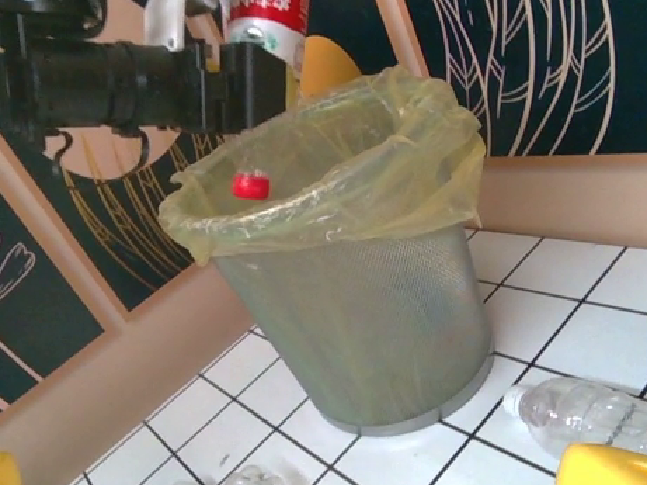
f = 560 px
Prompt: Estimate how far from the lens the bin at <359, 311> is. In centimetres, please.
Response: Approximately 47.0 centimeters.

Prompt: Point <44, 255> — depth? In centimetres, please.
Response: 71.1 centimeters, roughly.

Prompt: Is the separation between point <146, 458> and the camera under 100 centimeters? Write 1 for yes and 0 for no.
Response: 1

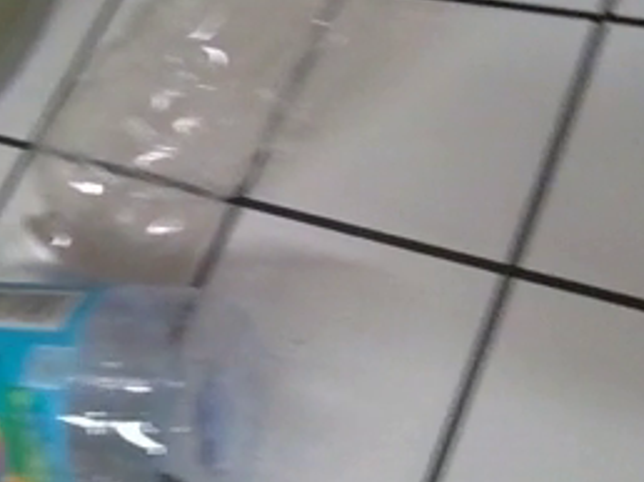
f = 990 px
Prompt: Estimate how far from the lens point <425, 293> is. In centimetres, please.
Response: Approximately 32.0 centimeters.

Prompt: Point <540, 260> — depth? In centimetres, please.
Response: 31.5 centimeters, roughly.

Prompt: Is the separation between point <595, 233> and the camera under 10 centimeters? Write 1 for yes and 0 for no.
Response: 0

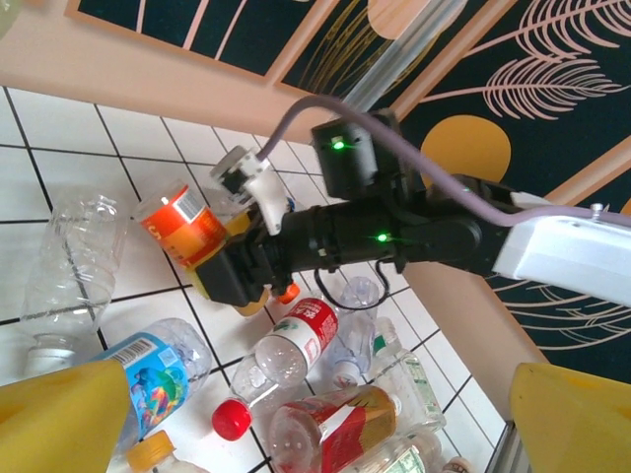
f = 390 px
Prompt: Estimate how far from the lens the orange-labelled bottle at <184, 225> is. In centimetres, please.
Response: Approximately 34.8 centimeters.

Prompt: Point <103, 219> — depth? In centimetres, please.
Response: 42.4 centimeters, roughly.

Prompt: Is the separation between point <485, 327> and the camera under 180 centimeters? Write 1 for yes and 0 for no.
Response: 1

